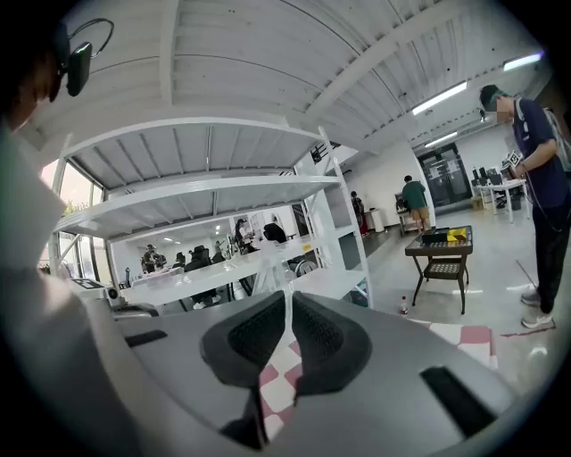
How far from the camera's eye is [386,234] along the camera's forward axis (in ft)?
10.78

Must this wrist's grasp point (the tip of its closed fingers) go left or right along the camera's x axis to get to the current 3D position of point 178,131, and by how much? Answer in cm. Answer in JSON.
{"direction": "left", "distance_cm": 63.0}

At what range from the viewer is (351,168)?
4267 mm

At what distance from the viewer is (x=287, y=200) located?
1.38 m

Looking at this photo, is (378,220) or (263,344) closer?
(263,344)

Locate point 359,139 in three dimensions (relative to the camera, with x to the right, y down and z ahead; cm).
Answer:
(179.1, -219.6, 282.9)

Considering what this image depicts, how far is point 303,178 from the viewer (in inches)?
33.28

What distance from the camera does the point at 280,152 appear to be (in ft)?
3.80

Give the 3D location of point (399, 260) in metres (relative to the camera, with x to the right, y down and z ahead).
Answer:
(2.062, 0.621, 2.051)

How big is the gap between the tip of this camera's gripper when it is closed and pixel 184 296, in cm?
57.4

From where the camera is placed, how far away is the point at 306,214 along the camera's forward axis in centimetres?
159.0

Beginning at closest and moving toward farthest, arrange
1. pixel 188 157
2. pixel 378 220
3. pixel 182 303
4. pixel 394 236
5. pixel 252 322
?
pixel 252 322, pixel 188 157, pixel 182 303, pixel 394 236, pixel 378 220

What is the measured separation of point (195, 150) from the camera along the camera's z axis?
2.557 feet

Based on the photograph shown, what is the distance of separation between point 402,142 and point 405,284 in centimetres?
388.6

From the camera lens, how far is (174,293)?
415 mm

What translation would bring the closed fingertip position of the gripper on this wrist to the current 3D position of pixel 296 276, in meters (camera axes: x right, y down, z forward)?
(0.109, 0.534, 1.435)

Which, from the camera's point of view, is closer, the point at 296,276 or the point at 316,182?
the point at 316,182

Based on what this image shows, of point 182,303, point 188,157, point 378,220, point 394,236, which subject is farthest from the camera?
point 378,220

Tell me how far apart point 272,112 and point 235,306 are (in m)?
2.10

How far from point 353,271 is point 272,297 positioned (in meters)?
1.27

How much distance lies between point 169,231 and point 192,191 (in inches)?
233.68

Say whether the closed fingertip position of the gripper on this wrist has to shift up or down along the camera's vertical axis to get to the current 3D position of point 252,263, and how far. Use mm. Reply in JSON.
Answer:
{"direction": "down", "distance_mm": 117}

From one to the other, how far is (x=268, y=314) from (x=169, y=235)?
6.49 m

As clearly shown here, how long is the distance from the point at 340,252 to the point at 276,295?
63.50 inches

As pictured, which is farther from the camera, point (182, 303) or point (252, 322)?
point (182, 303)

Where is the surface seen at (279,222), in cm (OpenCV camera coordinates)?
(-25.8, -12.5, 417.5)

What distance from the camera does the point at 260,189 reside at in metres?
0.79
